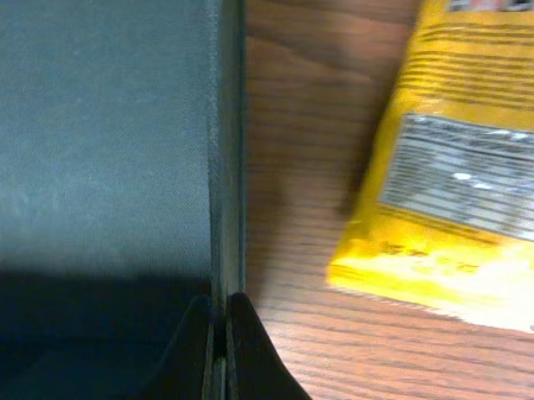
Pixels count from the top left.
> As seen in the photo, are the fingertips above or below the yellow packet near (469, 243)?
below
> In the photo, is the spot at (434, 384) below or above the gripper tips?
below
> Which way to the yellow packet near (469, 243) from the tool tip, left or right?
right
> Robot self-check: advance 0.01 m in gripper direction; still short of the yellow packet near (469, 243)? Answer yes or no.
yes
